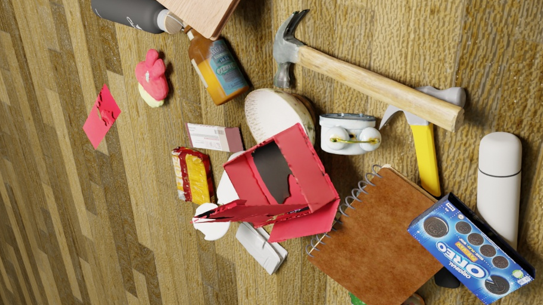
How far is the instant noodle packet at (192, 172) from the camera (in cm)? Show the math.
Opposite edges: (188, 147), (199, 205)
True size across the line of sight ≈ 12.4 cm
Size in the image = sqrt((199 - 188)^2 + (205 - 147)^2) = 59 px
Focal length ≈ 550 px
Distance = focal length * true size / size in the image = 550 * 12.4 / 59 = 115.6 cm
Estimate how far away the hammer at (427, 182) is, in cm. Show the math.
Opposite edges: (446, 88), (440, 286)
True size across the line of sight ≈ 28.9 cm
Size in the image = sqrt((446 - 440)^2 + (286 - 88)^2) = 198 px
Distance = focal length * true size / size in the image = 550 * 28.9 / 198 = 80.3 cm
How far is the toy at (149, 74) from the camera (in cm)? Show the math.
Opposite edges: (149, 49), (157, 107)
True size across the line of sight ≈ 11.9 cm
Size in the image = sqrt((157 - 149)^2 + (107 - 49)^2) = 59 px
Distance = focal length * true size / size in the image = 550 * 11.9 / 59 = 110.9 cm
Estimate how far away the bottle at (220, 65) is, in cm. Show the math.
Opposite edges: (188, 26), (229, 100)
True size across the line of sight ≈ 14.8 cm
Size in the image = sqrt((229 - 188)^2 + (100 - 26)^2) = 85 px
Distance = focal length * true size / size in the image = 550 * 14.8 / 85 = 95.8 cm
